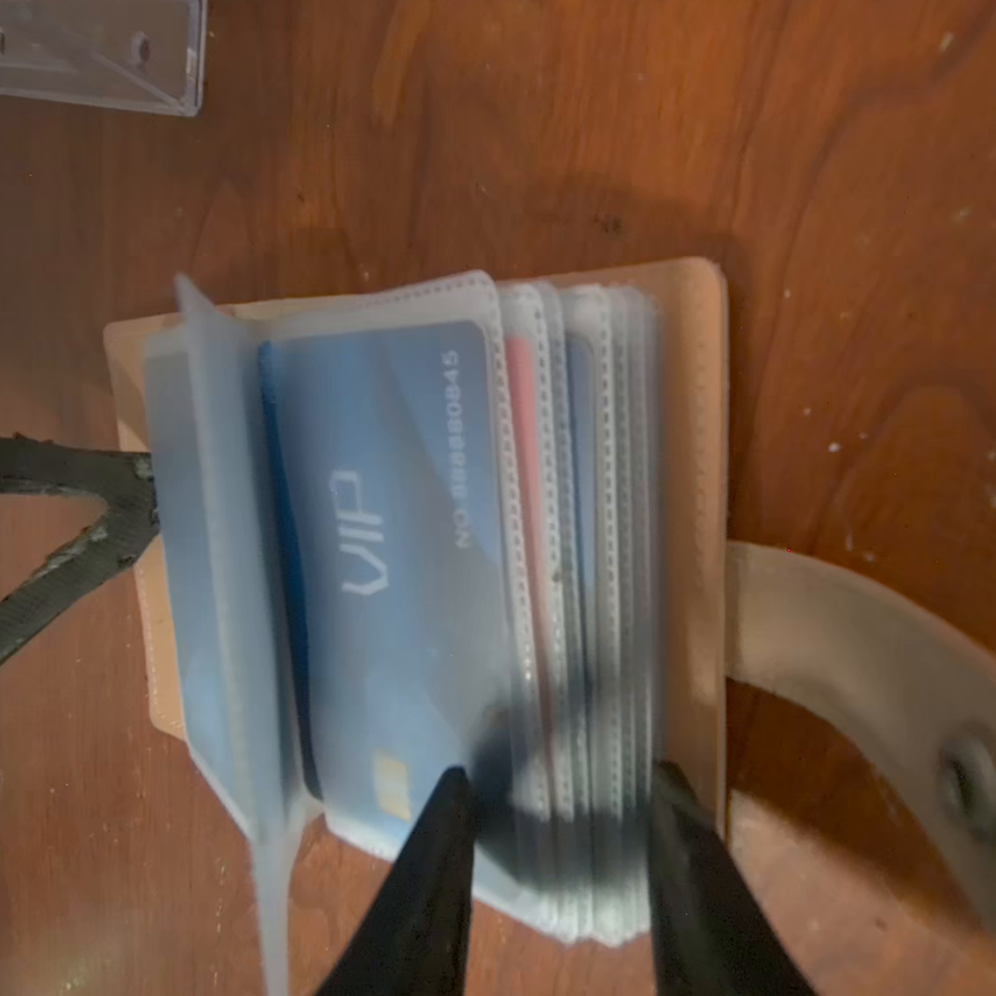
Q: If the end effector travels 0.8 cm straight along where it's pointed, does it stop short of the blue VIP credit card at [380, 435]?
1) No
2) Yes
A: 2
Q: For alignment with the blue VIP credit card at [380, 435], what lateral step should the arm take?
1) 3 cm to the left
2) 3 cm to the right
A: 1
